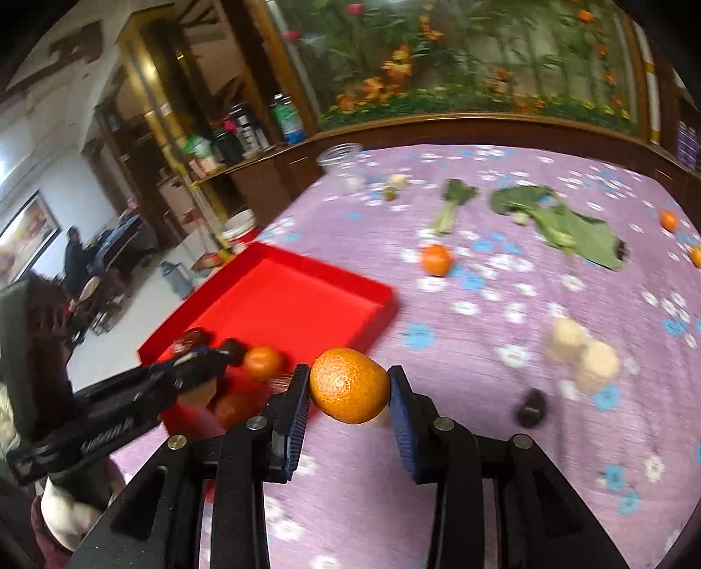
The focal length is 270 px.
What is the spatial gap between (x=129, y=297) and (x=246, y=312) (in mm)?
3472

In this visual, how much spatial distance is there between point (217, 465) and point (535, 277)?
0.287 m

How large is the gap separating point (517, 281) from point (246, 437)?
260 mm

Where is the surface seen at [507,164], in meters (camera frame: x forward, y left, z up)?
(0.409, -0.316, 0.271)

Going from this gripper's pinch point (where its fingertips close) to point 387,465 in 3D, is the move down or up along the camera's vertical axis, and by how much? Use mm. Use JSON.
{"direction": "down", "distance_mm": 76}

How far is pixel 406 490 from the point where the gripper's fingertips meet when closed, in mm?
97

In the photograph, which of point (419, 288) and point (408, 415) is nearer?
point (408, 415)

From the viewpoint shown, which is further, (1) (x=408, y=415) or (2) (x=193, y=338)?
(2) (x=193, y=338)

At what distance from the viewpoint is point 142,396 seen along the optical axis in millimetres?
96

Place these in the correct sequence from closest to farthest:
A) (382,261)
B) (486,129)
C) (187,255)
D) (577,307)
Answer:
1. (577,307)
2. (382,261)
3. (486,129)
4. (187,255)

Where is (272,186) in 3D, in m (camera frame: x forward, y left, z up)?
(1.461, 0.439, 0.689)

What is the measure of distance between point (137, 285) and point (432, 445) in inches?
152.10

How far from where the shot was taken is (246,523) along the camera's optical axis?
41 millimetres

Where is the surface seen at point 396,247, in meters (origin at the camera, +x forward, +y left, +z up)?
(0.321, -0.062, 0.067)

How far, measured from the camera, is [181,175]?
1690 millimetres

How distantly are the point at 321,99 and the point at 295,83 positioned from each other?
172mm

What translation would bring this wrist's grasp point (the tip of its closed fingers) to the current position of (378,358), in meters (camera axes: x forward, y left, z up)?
(0.095, -0.026, -0.012)

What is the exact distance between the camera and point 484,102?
838 millimetres

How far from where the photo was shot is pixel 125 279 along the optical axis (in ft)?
9.336

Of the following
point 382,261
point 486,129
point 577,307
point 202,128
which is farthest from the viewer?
point 202,128

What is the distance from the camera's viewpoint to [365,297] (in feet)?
0.882

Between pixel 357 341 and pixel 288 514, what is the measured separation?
147mm

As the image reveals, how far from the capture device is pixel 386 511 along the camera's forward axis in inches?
5.34

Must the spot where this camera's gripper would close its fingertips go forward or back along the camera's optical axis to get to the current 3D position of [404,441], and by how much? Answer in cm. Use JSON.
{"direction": "back", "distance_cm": 5.0}

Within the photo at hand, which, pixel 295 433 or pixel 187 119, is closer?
pixel 295 433

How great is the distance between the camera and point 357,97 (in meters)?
1.067

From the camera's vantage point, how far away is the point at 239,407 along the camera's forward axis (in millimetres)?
195
